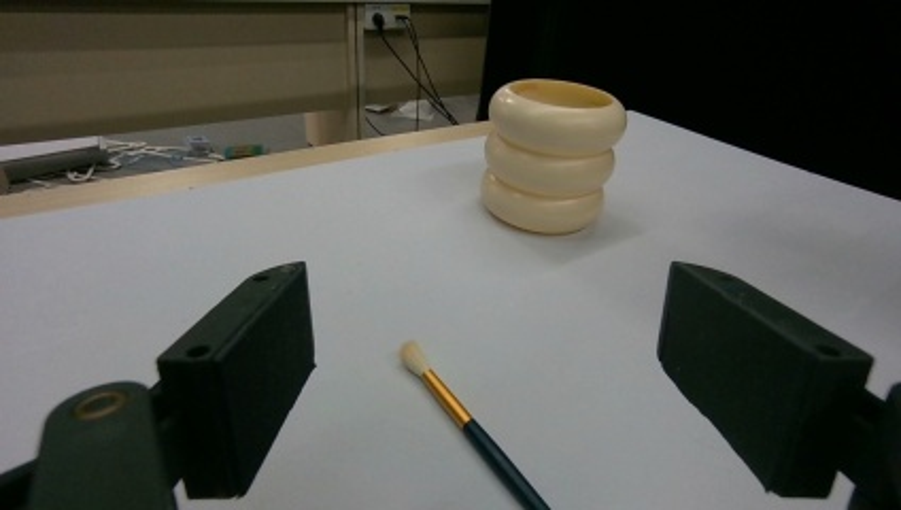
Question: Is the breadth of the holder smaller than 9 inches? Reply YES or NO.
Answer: YES

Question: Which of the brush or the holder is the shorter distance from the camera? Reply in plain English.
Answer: The brush is the nearer one.

